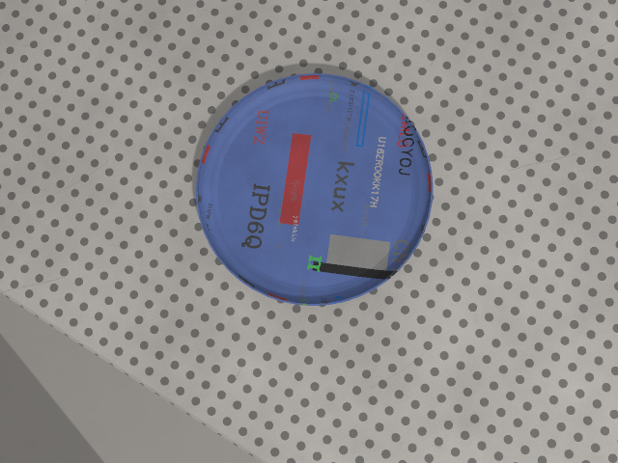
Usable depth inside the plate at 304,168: 0.8 cm
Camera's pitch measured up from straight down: 10°
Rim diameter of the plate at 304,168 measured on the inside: 14.2 cm
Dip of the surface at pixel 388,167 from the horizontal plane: 0°
